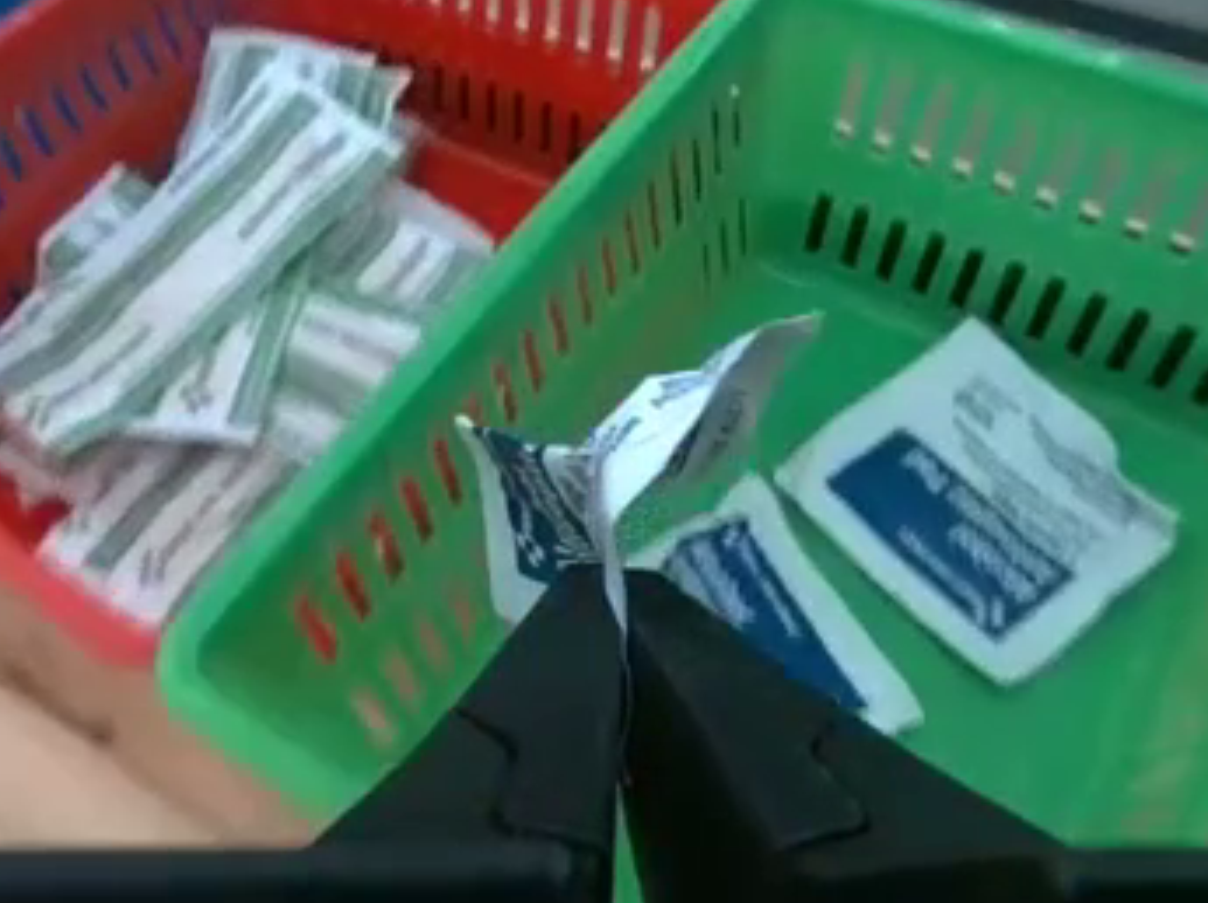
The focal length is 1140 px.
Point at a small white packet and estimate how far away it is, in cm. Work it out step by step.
Pixel: (961, 481)
Edge pixels: (876, 393), (1099, 615)
Apparent size = √((1099 - 876)² + (615 - 393)²) = 315 px
Physical size ≈ 5.0 cm
Distance from the camera = focal length × physical size / apparent size = 1140 × 5.0 / 315 = 18.1 cm
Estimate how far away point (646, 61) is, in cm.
21.5
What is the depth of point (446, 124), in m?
0.251
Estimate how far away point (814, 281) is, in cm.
21.6
